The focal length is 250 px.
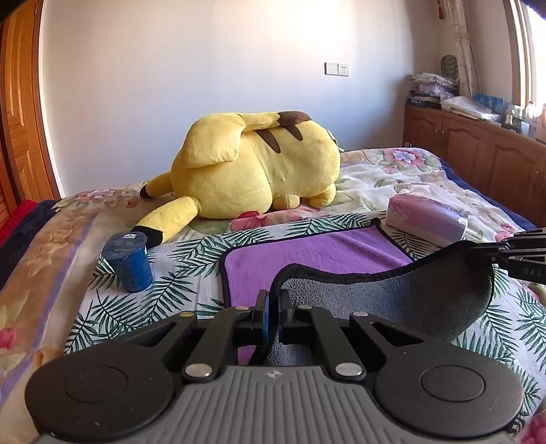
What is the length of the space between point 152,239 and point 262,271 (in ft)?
0.662

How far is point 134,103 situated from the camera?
1.137m

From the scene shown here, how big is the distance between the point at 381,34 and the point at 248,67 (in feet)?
3.146

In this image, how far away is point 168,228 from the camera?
415mm

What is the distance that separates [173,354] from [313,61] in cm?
163.0

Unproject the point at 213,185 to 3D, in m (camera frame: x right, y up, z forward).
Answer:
(-0.115, 0.096, 0.461)

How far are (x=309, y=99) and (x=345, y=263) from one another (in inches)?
53.30

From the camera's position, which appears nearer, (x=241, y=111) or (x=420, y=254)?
(x=420, y=254)

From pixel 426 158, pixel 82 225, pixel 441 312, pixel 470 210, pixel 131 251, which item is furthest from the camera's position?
pixel 426 158

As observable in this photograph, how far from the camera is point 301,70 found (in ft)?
4.176

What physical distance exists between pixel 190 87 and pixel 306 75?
2.236 feet

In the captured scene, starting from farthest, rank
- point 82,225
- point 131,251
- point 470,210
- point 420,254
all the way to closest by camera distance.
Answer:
1. point 470,210
2. point 82,225
3. point 420,254
4. point 131,251

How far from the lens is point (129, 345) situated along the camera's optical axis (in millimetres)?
65

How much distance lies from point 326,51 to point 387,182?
1113 millimetres

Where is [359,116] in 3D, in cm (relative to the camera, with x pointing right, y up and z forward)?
(56.2, 80.0, 149.2)

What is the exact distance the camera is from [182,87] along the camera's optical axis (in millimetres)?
1171

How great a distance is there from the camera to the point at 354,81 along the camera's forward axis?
53.57 inches

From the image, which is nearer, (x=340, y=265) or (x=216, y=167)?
(x=340, y=265)

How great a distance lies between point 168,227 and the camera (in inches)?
16.34

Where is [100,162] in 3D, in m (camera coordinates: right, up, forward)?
(-1.073, 0.455, 1.239)

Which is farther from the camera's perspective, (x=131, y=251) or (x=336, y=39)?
(x=336, y=39)

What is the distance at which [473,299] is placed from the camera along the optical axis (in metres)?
0.186

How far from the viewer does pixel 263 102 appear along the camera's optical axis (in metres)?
1.333
